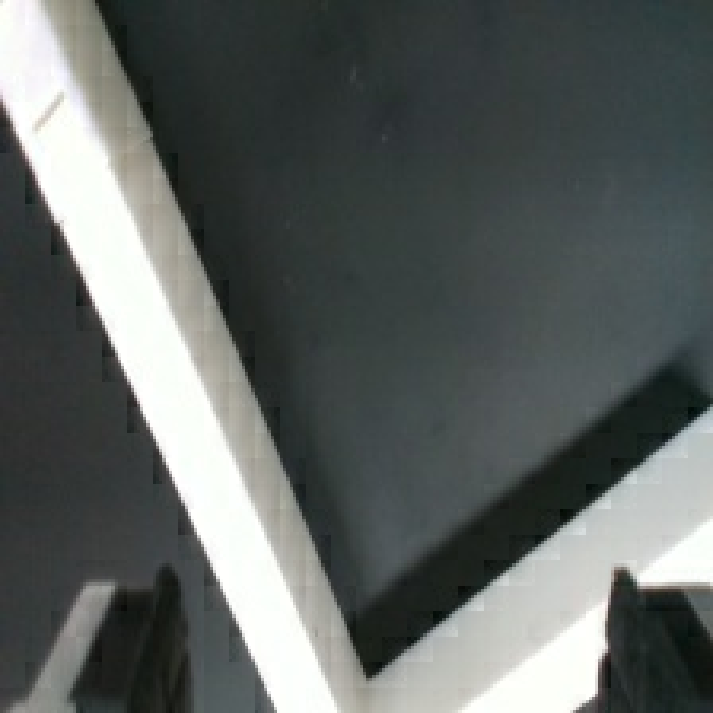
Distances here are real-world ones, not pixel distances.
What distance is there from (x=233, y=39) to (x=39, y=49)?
2.17 inches

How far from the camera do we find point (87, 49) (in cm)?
15.3

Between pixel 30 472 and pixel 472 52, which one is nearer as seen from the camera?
pixel 472 52

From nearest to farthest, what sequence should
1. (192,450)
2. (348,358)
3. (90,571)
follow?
(192,450) → (348,358) → (90,571)

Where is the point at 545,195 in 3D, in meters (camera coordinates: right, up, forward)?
(0.064, 0.030, 0.174)

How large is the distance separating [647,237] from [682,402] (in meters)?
0.041

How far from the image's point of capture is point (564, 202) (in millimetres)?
175

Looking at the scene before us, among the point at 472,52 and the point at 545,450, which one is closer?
the point at 472,52

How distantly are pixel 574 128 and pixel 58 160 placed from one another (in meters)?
0.162

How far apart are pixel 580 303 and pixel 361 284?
0.079 meters

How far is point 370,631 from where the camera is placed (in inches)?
8.30

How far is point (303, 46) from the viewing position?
0.543 ft

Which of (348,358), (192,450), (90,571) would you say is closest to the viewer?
(192,450)

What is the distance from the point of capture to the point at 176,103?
170 millimetres

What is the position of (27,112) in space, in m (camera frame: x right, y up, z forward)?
(-0.095, 0.038, 0.143)

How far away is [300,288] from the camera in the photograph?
182 mm

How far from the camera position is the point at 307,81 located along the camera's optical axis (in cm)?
16.8

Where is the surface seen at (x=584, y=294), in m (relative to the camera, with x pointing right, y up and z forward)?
(0.080, 0.011, 0.181)

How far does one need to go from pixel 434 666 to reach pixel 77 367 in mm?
152

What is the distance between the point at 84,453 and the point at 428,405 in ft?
0.440

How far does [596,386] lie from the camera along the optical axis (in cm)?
18.8

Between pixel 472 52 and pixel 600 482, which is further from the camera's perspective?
pixel 600 482

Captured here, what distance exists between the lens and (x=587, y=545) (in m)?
0.172
